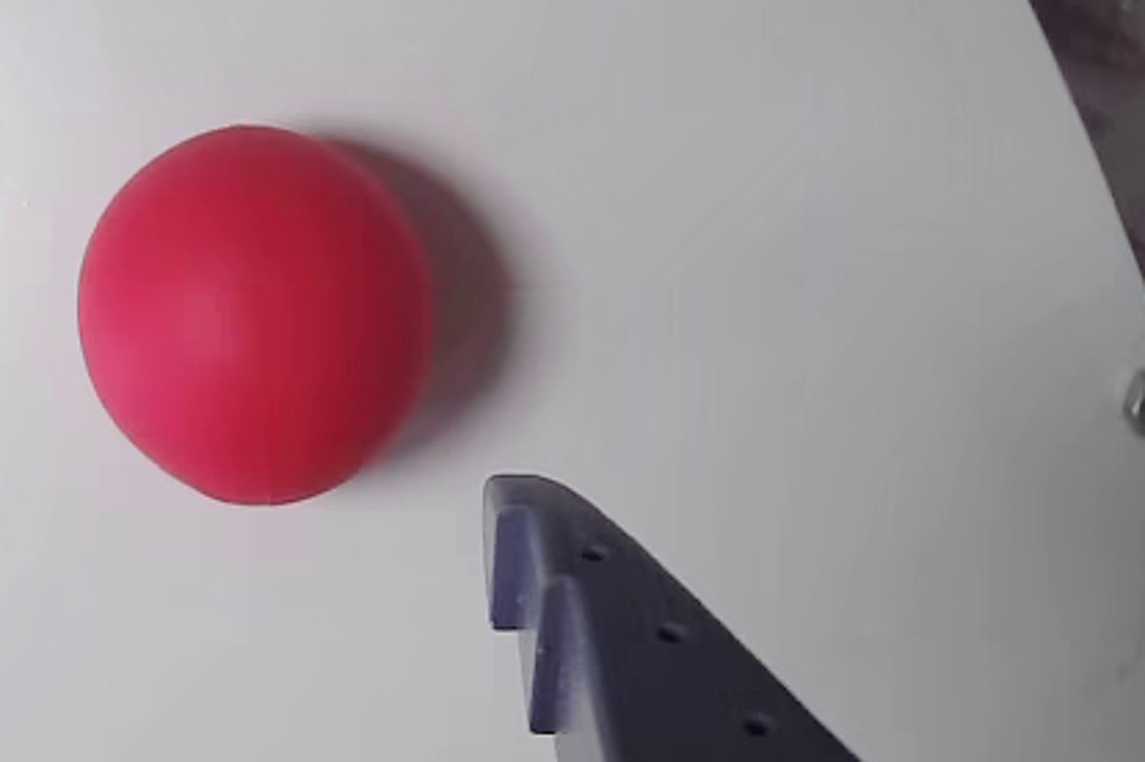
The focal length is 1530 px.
Judging by the image, how wide do you think the red ball near (260, 305) is? Roughly is fine. Use a full sentence. The width across the red ball near (260, 305) works out to 0.06 m.
